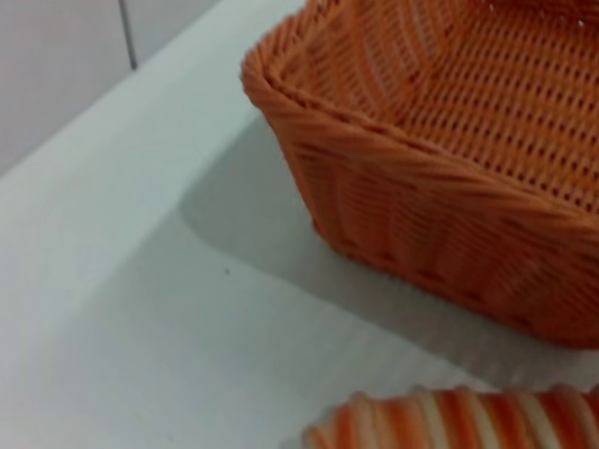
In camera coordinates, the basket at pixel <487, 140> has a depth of 337 mm.
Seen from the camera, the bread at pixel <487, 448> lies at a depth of 206 mm.
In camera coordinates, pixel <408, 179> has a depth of 213 mm.
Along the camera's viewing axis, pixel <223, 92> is 380 mm out.
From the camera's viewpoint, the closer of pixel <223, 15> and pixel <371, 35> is pixel <371, 35>.
